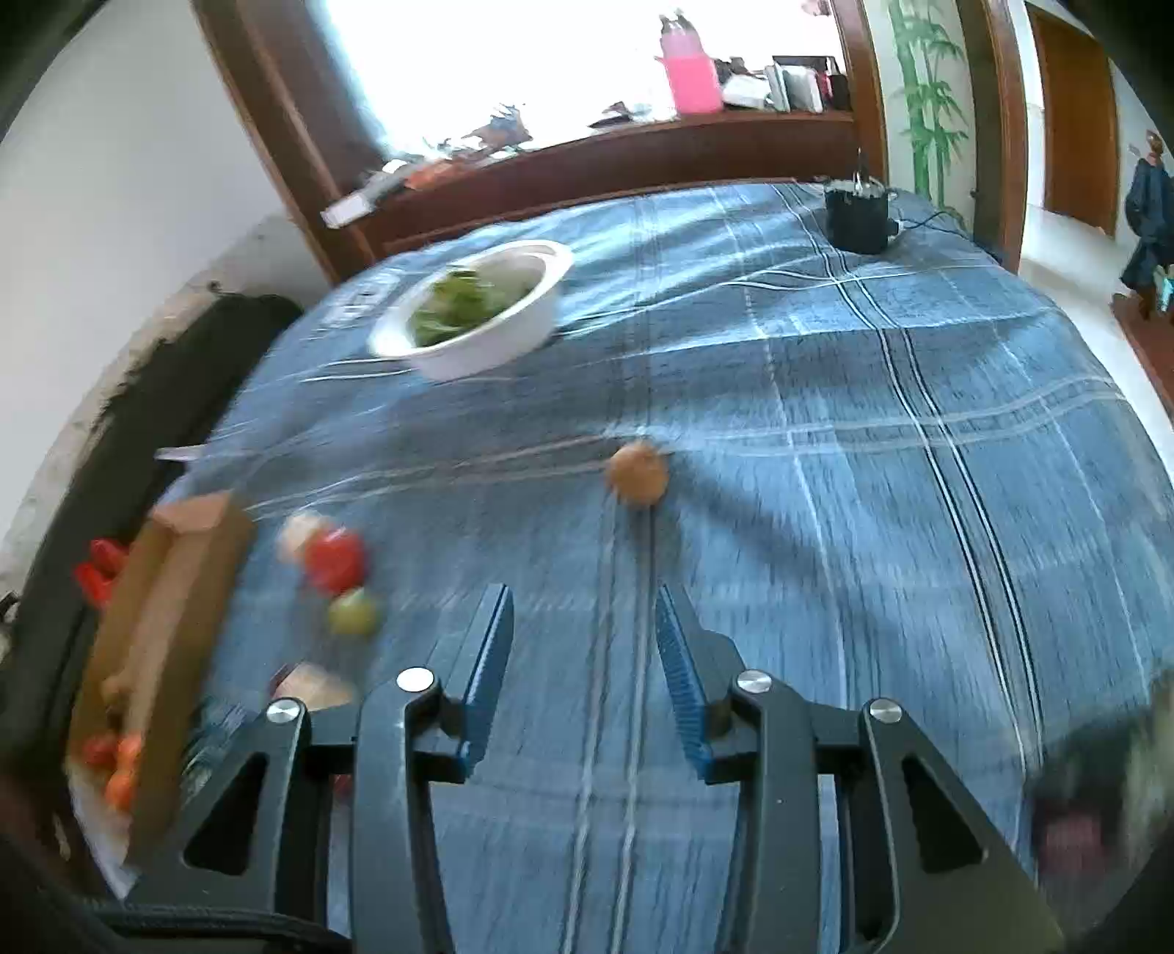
- Give me the width of the small tan fruit, please.
- 2.7 cm
- Depth of the small tan fruit from the viewer?
- 18.5 cm
